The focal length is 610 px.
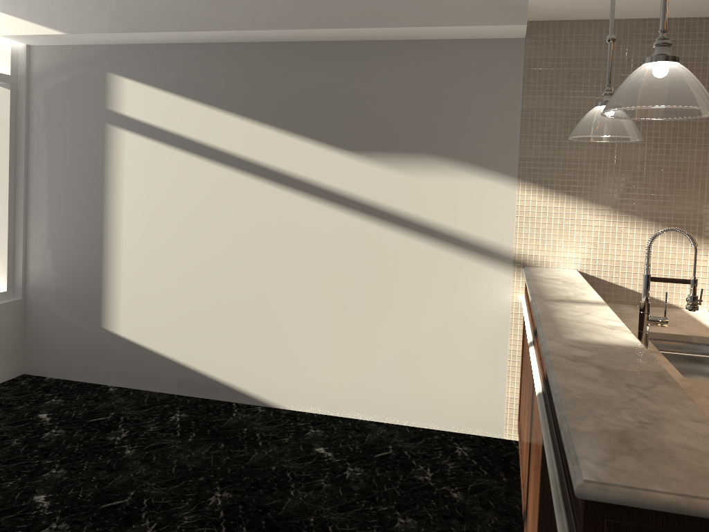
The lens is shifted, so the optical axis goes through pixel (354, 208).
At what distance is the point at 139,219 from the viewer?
4.40 m

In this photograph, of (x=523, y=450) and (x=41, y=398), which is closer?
(x=523, y=450)

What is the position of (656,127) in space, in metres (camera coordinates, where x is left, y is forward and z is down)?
(-1.76, 3.57, -0.47)

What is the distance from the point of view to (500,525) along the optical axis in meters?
2.85

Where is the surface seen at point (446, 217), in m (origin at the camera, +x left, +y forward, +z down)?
(-0.59, 3.88, 0.06)

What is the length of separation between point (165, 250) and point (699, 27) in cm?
368

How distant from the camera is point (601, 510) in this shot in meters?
1.01

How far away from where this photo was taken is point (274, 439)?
12.1ft

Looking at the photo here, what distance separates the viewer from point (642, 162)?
3592 mm

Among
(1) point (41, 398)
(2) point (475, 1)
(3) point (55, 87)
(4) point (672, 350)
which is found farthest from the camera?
(3) point (55, 87)

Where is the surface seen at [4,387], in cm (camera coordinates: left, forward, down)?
(250, 437, 128)

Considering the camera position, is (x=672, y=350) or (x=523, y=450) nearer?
(x=672, y=350)

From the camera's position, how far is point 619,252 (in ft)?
11.9

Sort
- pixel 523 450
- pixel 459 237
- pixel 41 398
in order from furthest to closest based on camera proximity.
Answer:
pixel 41 398
pixel 459 237
pixel 523 450

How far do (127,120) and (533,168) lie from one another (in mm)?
2830

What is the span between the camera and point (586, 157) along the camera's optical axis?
3664 millimetres

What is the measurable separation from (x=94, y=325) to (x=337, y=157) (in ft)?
7.29

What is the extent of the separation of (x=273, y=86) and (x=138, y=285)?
1732 millimetres

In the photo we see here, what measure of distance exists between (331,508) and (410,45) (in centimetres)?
270

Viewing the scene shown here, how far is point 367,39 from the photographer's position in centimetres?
393

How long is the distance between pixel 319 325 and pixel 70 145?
2277 millimetres

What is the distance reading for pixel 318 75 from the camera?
159 inches

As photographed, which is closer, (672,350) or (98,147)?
(672,350)
